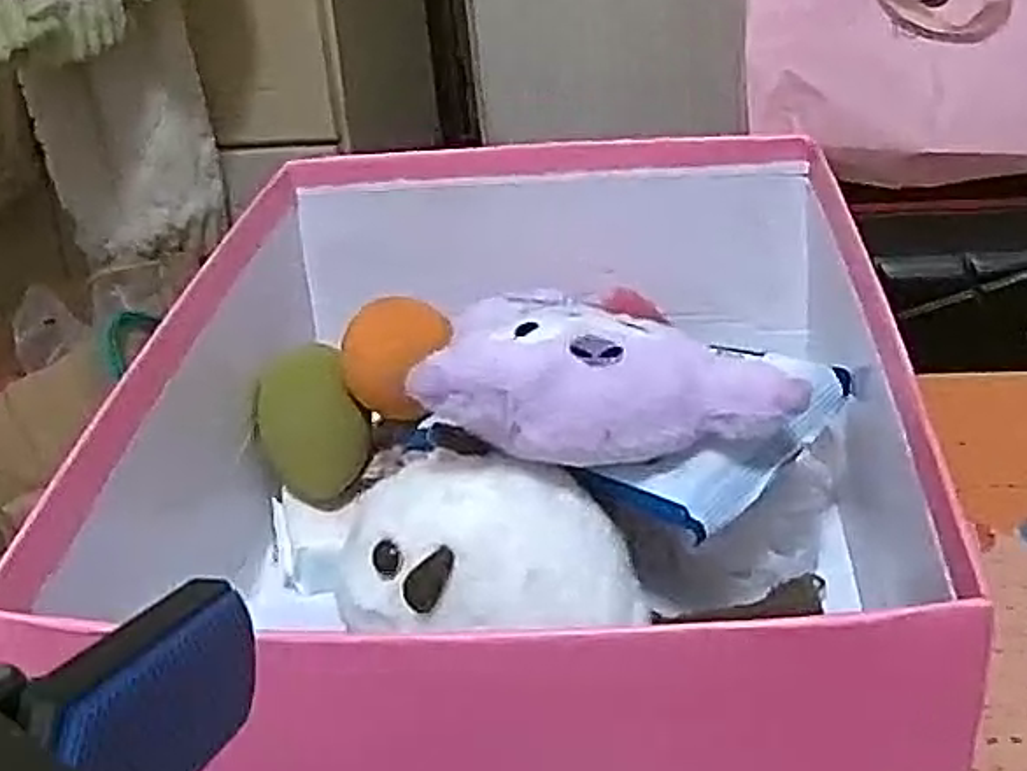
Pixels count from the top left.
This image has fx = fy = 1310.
Were this image turned on its side clockwise, would the purple plush near column 549, row 381 be shown below or above the green ball?
A) above B) below
Answer: B) below
Knock the purple plush near column 549, row 381 into the green ball: which way does the green ball go on camera, right or left?
A) right B) left
Answer: B) left
If y grows downward from the top of the photo, does the white plush near column 451, row 538 have a bigger y than the green ball?
A) no B) yes
Answer: B) yes
